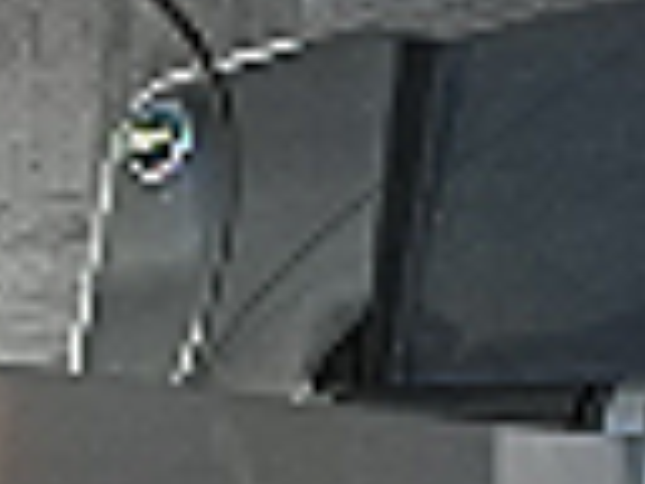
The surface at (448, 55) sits 58.4cm from the camera.
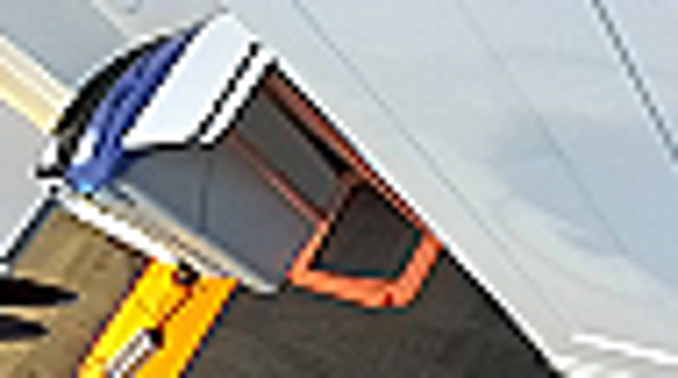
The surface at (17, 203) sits 226.4cm from the camera.
